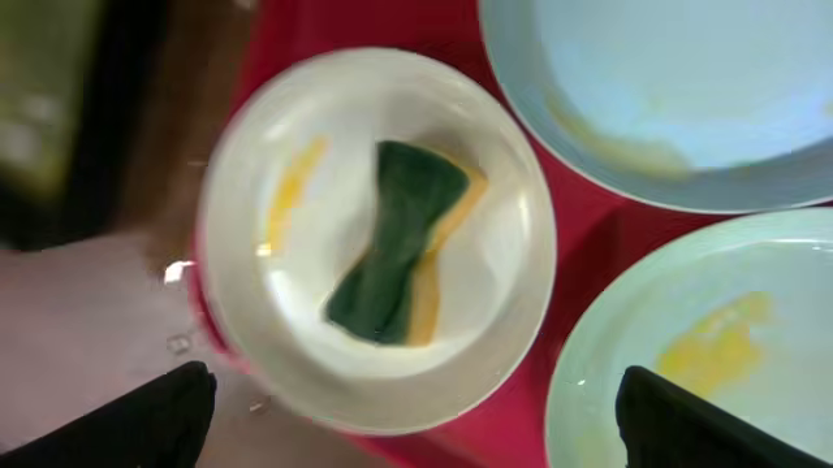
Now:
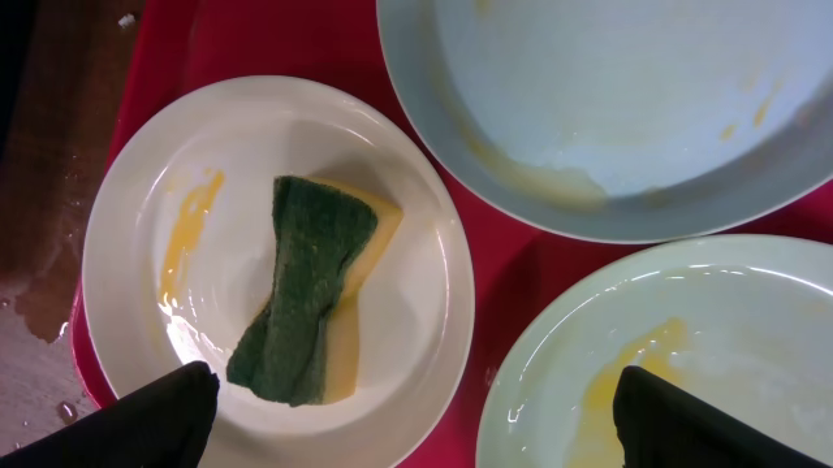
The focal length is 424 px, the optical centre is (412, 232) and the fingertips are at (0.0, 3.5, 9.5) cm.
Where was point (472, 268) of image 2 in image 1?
[555, 231]
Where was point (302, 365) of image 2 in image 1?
[391, 309]
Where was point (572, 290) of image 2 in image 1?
[650, 257]
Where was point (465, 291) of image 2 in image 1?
[544, 253]
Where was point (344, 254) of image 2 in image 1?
[432, 213]
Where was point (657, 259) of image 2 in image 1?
[744, 231]
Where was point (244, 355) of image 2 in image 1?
[339, 297]
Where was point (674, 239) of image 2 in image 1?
[762, 211]
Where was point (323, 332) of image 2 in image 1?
[409, 281]
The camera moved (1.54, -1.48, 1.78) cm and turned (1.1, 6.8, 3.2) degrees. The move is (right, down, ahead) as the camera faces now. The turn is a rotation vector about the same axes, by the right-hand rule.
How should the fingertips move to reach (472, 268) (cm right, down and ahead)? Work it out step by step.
Match in image 1: (555, 231)
Lens distortion: small
Without the rotation = (555, 231) rotated by (-1.1, -6.8, -3.2) degrees = (501, 233)
Shift in y = 233 - 268 = -35 px
Pixels from centre = 233 - 232 = 1 px
Depth = (focal length * move down - pixels from centre * move ahead) / shift = (424 * (-1.48) - 1 * 1.78) / (-35) = (-627.52 - 1.78) / (-35) = -629.3 / (-35) = 18.0 cm
Right of the camera = (x - centre x) * depth / focal length = (472 - 412) * 18.0 / 424 = 2.5 cm
Down from the camera = (y - centre y) * depth / focal length = (268 - 232) * 18.0 / 424 = 1.5 cm
Offset = (right, down, depth) - fingertips = (2.5, 1.5, 18.0) - (0.0, 3.5, 9.5) = (2.5, -2.0, 8.5) cm
If I closed now, would that point be between the fingertips? no
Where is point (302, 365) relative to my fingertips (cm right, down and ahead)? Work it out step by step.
Match in image 1: (391, 309)
Lens distortion: small
Without the rotation = (391, 309) rotated by (-1.1, -6.8, -3.2) degrees = (345, 321)
Shift in y = 321 - 365 = -44 px
Pixels from centre = 321 - 232 = 89 px
Depth = (focal length * move down - pixels from centre * move ahead) / shift = (424 * (-1.48) - 89 * 1.78) / (-44) = (-627.52 - 158.42) / (-44) = -785.94 / (-44) = 17.9 cm
Right of the camera = (x - centre x) * depth / focal length = (302 - 412) * 17.9 / 424 = -4.6 cm
Down from the camera = (y - centre y) * depth / focal length = (365 - 232) * 17.9 / 424 = 5.6 cm
Offset = (right, down, depth) - fingertips = (-4.6, 5.6, 17.9) - (0.0, 3.5, 9.5) = (-4.6, 2.1, 8.4) cm
If I closed now, would that point be between the fingertips? no
